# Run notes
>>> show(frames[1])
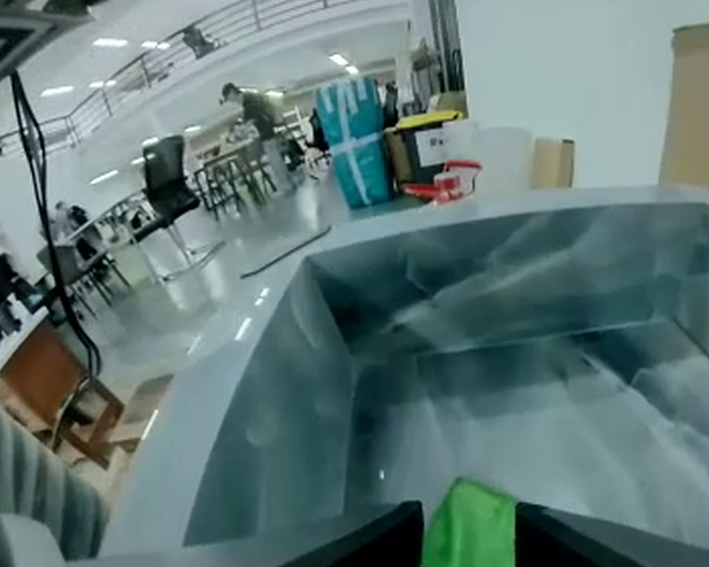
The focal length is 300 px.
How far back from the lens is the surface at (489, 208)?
216 mm
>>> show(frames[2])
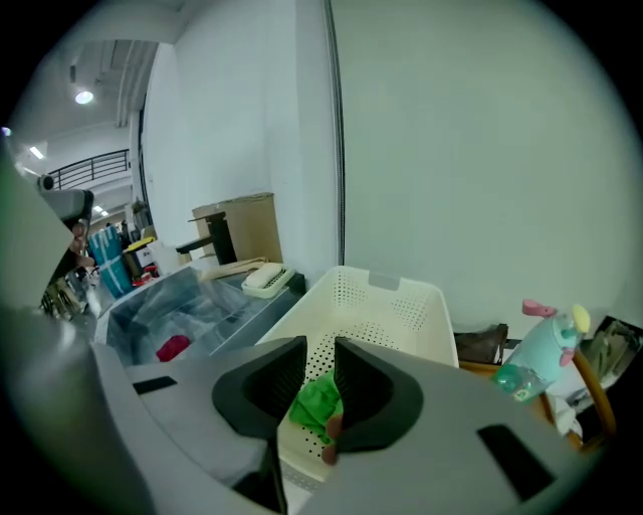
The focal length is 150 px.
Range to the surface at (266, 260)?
434 mm
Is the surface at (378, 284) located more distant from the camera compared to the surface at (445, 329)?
yes
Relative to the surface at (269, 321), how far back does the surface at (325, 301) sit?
74 mm
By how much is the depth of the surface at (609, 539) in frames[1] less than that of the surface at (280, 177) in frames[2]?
294 mm
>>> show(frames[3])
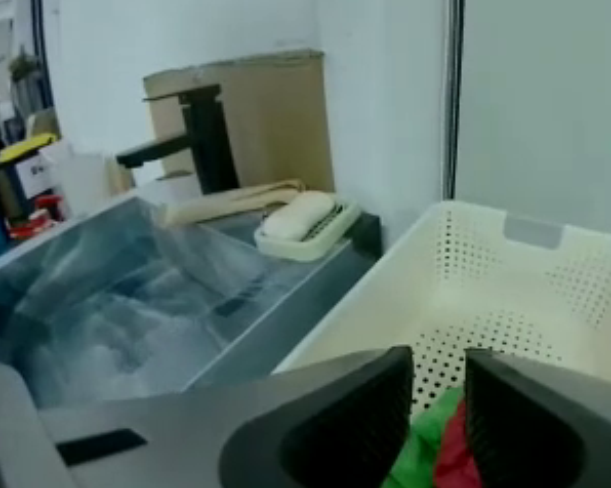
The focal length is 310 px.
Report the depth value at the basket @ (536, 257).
304 mm
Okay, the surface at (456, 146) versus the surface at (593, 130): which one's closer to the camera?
the surface at (593, 130)
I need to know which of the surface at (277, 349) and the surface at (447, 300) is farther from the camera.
the surface at (447, 300)
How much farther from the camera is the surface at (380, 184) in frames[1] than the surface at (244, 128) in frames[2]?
1905 mm
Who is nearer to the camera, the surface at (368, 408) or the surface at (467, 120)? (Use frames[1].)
the surface at (368, 408)
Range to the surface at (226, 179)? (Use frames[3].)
496 mm
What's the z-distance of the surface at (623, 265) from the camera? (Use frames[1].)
194 mm
